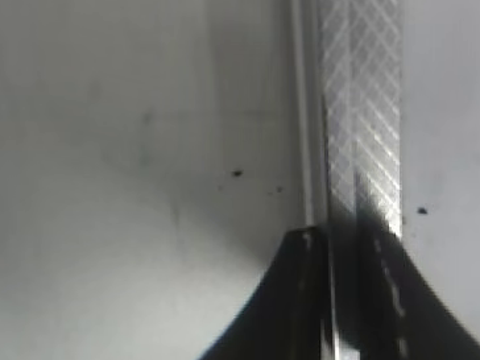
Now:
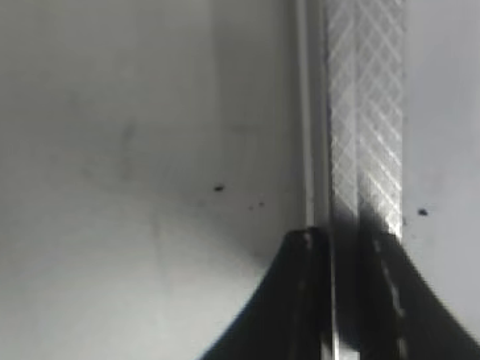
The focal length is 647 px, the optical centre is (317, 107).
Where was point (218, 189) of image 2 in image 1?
[236, 173]
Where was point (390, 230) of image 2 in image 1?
moved
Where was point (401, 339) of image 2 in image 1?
on the gripper
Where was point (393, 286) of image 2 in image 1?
on the gripper
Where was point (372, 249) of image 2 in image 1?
on the gripper
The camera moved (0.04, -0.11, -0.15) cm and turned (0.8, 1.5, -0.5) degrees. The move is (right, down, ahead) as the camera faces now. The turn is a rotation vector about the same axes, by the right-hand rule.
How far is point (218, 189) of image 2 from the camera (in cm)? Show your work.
In image 1: (236, 173)
Lens distortion: small
With the camera's turn undone = (236, 173) rotated by (-0.8, -1.5, 0.5) degrees = (218, 182)
Shift in y = 182 - 189 = -7 px, too small to triangulate
Depth ≈ 10.8 cm
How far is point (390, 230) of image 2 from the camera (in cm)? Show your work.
In image 1: it moved, so can't triangulate
Depth ≈ 11.1 cm
